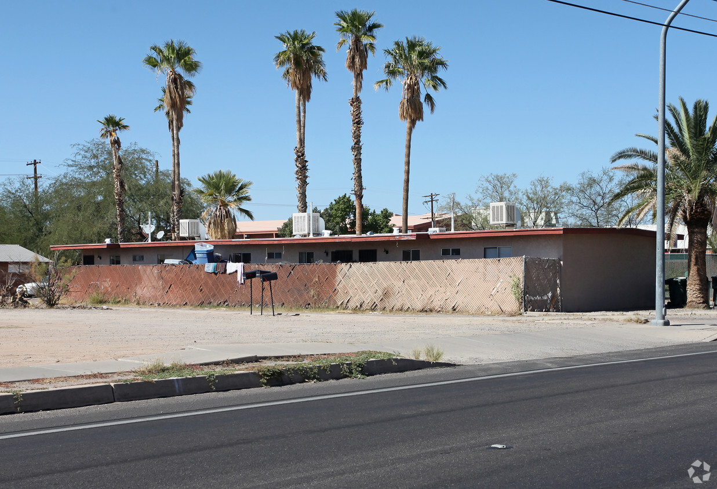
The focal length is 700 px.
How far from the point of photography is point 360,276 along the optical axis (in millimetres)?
28703

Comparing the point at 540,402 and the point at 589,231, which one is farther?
the point at 589,231

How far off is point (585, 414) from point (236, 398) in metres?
4.63

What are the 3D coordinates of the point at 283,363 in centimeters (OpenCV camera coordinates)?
(-127, 202, 1184)

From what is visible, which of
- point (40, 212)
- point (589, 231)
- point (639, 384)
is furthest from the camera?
point (40, 212)

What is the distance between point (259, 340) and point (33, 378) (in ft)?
22.1

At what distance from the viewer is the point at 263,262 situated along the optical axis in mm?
35062

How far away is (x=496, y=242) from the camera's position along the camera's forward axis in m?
28.6

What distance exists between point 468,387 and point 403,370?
226 centimetres

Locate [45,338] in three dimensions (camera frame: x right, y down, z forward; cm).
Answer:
(-739, 222, 1652)

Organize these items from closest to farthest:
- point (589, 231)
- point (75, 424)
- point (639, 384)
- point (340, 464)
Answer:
point (340, 464) < point (75, 424) < point (639, 384) < point (589, 231)

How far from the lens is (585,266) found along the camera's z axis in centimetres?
2717

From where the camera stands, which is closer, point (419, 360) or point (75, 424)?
point (75, 424)

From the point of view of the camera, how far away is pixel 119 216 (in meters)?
48.4

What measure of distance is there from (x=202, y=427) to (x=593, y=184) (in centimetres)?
5737

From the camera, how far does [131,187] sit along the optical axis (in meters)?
58.0

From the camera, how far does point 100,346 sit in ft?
48.7

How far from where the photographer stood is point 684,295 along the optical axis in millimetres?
29656

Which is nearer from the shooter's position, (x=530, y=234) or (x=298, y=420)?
(x=298, y=420)

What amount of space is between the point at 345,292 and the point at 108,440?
865 inches

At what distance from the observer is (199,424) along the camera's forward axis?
786 cm

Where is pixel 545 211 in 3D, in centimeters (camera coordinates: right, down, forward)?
(1589, -278, 5938)

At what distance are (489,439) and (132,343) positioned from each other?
416 inches
